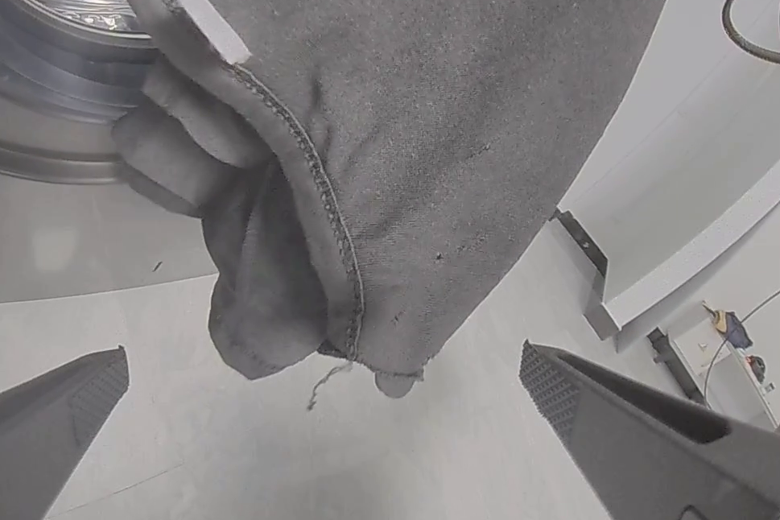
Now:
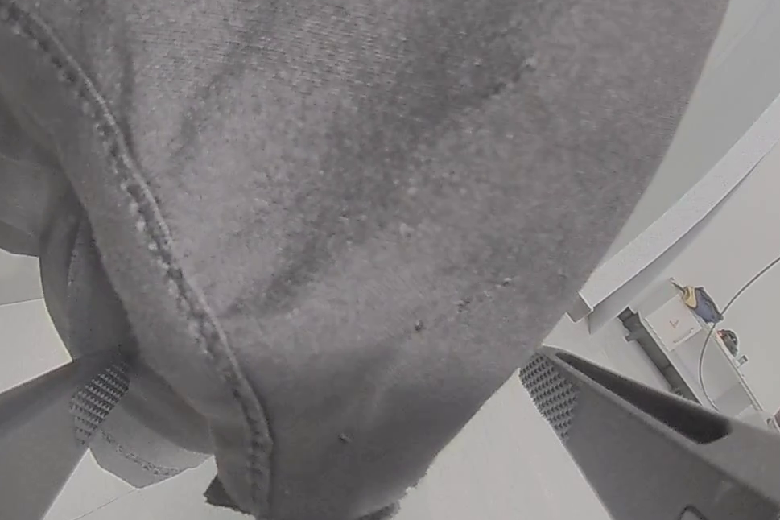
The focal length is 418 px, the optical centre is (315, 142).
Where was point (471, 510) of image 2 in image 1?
[482, 510]
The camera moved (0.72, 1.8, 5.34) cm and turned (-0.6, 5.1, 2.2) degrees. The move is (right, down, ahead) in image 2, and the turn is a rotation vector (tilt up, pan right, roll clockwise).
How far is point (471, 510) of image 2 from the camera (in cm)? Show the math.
In image 1: (482, 510)
Lens distortion: too large to triangulate
Depth ≈ 48.0 cm
